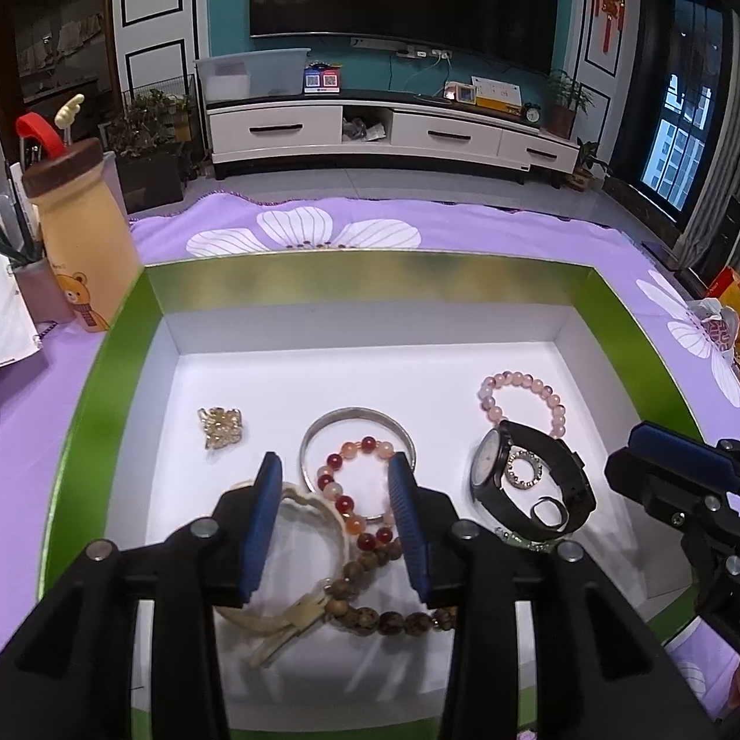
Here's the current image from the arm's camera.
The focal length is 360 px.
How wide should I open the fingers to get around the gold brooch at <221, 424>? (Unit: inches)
0.8
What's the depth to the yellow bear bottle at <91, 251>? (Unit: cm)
19.5
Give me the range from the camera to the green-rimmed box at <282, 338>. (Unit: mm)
215
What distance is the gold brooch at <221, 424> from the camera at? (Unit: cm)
17.5
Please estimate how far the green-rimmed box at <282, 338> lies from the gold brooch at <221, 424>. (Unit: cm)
6.7
